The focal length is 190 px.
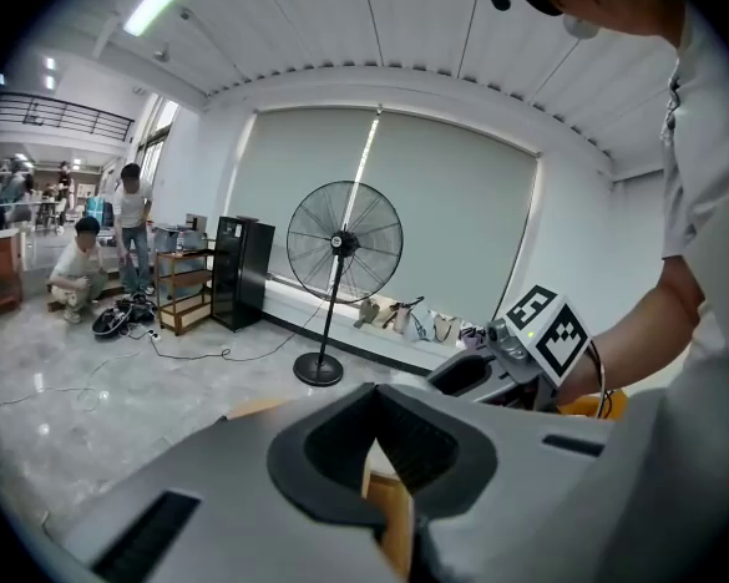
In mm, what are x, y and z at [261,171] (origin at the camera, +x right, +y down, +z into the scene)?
(-1321, -1507, 1980)

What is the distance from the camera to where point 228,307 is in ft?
5.33

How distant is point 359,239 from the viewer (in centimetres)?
122.5

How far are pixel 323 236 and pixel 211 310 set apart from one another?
154.6 cm

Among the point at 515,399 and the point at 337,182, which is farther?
the point at 337,182

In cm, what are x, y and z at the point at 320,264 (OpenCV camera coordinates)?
(-29.0, -17.8, 122.8)

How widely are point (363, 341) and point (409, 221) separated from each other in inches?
50.75

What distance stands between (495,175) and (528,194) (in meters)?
0.43

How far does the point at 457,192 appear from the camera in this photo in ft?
5.24

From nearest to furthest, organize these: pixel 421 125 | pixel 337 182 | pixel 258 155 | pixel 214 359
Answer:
1. pixel 337 182
2. pixel 214 359
3. pixel 421 125
4. pixel 258 155

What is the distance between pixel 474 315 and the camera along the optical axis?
1.77 meters

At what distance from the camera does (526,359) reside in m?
0.14

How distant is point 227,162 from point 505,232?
3414 millimetres

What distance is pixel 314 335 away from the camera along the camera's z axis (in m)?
1.95

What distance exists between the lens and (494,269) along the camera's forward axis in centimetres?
164.9

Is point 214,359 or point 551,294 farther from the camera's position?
point 214,359

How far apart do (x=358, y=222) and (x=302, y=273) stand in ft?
1.64

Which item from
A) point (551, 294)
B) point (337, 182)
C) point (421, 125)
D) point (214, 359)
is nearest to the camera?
point (551, 294)

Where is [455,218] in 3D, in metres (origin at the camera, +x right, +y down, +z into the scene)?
(0.887, -0.722, 1.651)

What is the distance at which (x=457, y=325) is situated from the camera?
1671 mm

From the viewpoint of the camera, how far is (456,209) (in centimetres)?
163.4

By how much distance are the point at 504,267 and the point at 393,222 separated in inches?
52.77

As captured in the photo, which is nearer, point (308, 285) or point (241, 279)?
point (308, 285)
